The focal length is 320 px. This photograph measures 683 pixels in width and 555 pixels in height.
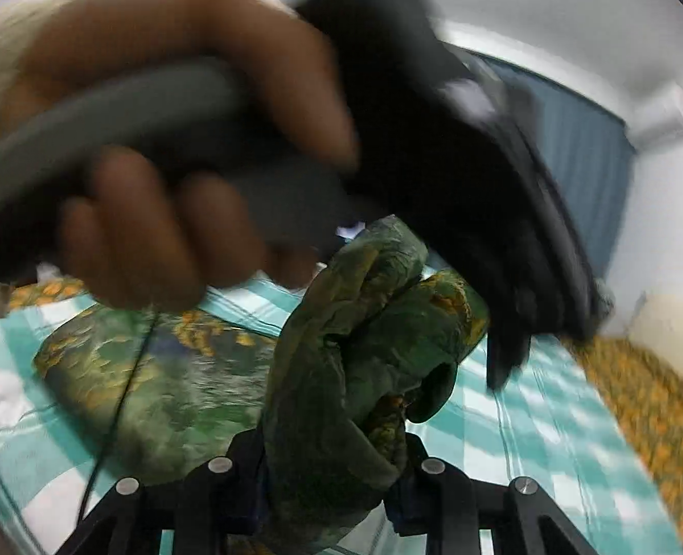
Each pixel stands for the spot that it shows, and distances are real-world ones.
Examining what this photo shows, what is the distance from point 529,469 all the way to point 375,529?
29.1 cm

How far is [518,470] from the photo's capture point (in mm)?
345

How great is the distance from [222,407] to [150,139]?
280 mm

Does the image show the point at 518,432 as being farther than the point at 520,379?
No

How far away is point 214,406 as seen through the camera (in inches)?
10.90

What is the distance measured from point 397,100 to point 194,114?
0.052 m

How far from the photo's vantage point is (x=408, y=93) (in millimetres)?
69

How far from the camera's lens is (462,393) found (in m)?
0.528

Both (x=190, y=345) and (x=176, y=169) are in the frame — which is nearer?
(x=176, y=169)

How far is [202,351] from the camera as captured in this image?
1.164 feet

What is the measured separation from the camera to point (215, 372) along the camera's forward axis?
326 millimetres

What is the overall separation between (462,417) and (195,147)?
51.4cm

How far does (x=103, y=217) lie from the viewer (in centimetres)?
6.3

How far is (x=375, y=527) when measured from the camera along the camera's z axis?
8.81 inches

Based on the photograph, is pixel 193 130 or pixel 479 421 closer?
pixel 193 130

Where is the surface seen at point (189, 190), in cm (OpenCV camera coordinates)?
(-3.9, -2.4, 7.4)

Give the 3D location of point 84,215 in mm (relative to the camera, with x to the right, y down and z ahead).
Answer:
(-66, -19, 61)

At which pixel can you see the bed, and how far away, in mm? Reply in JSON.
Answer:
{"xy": [561, 453], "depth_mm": 400}
